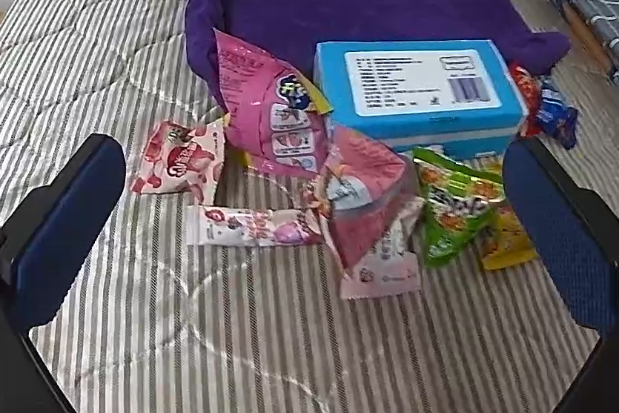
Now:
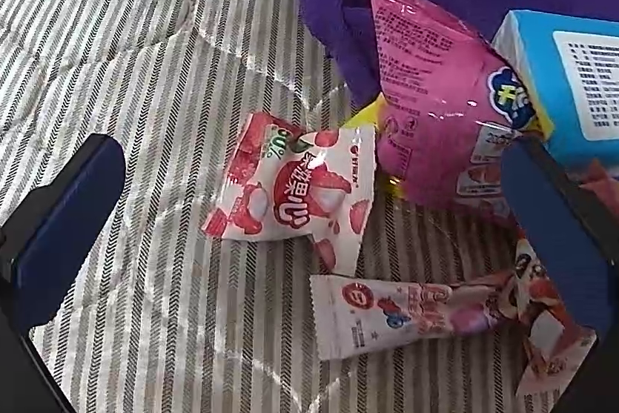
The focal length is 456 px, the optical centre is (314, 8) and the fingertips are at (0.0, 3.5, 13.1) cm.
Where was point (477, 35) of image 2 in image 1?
[278, 59]
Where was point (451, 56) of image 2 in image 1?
[259, 71]
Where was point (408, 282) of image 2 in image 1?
[248, 209]
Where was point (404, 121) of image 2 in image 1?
[232, 109]
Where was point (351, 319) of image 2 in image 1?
[207, 225]
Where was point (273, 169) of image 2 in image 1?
[168, 149]
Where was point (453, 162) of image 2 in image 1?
[264, 133]
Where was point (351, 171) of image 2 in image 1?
[214, 147]
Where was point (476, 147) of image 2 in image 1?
[271, 120]
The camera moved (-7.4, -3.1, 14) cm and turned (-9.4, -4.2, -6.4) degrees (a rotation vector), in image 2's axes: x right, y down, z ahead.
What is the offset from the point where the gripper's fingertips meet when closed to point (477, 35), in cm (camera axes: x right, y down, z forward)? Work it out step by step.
Match in image 1: (278, 59)
Lens distortion: small
With the camera's turn undone = (278, 59) rotated by (9.4, 4.2, 6.4) degrees = (310, -18)
Parallax in x = 310 - 477 = -167 px
Pixels from centre = 310 - 314 = -4 px
Depth = (focal length × move right - pixels from centre × move ahead) / parallax = (456 × (-7.4) - (-4) × 14) / (-167) = (-3374.4 - (-56)) / (-167) = -3318.4 / (-167) = 19.9 cm
Right of the camera ≈ 7.4 cm
Down from the camera ≈ 1.2 cm
From the fingertips = (right, down, depth) - fingertips = (7.4, 1.2, 19.9) - (0.0, 3.5, 13.1) = (7.4, -2.3, 6.8) cm
Between the fingers? no
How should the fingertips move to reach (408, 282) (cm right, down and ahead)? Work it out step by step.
Match in image 1: (248, 209)
Lens distortion: too large to triangulate
Depth by eye ≈ 15.9 cm
Right of the camera ≈ 3.8 cm
Down from the camera ≈ 11.2 cm
From the fingertips = (right, down, depth) - fingertips = (3.8, 11.2, 15.9) - (0.0, 3.5, 13.1) = (3.8, 7.7, 2.8) cm
Between the fingers? no
